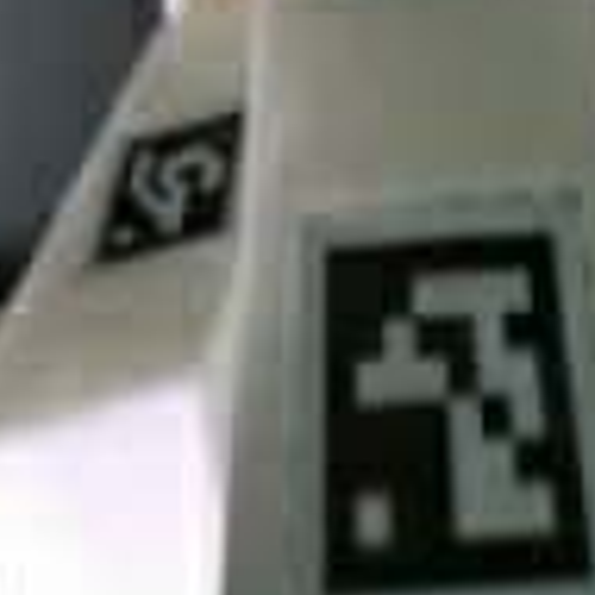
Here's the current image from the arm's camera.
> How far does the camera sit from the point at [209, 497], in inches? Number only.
5.3
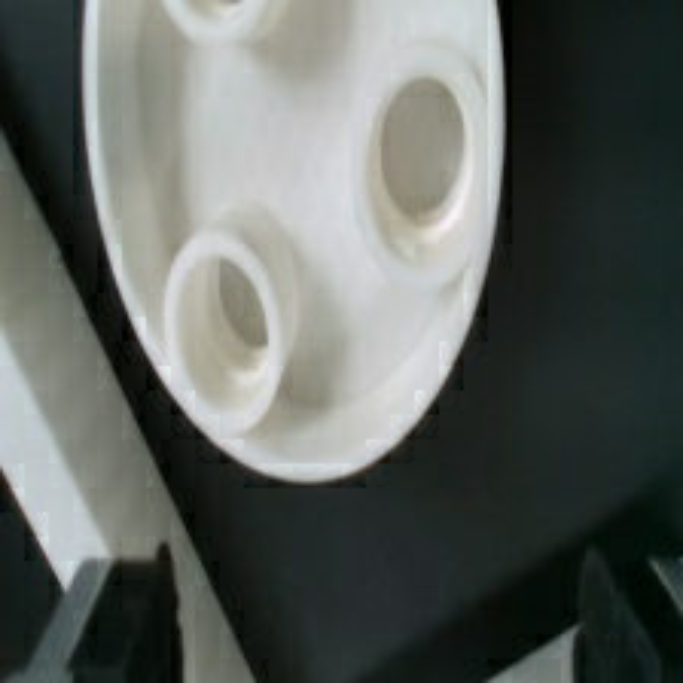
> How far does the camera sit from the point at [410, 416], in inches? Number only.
4.9
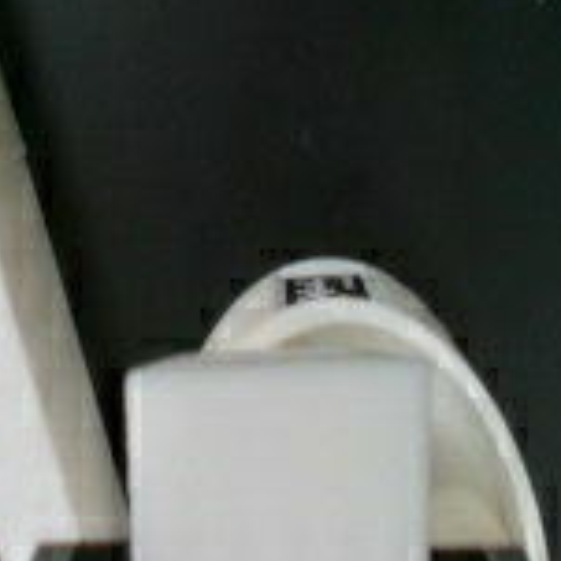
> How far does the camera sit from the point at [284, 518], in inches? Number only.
3.0
